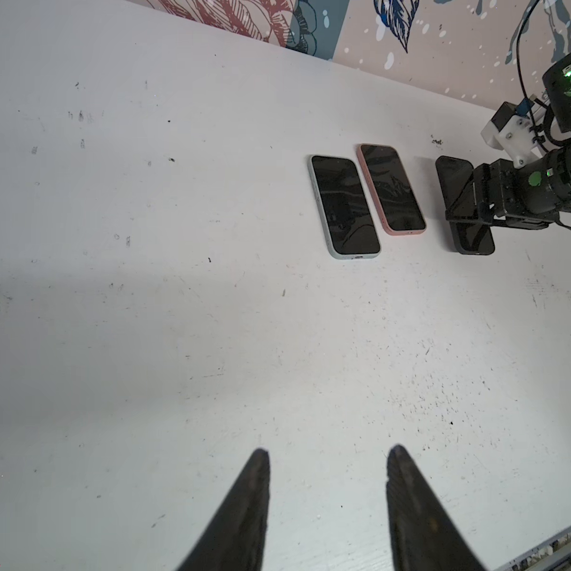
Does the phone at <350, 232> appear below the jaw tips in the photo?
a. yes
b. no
b
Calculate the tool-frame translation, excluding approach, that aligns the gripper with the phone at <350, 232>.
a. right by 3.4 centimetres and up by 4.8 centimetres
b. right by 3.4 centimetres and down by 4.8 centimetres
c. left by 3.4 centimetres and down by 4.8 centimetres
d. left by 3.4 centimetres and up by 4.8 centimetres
b
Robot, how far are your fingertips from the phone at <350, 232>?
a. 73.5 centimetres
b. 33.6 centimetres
b
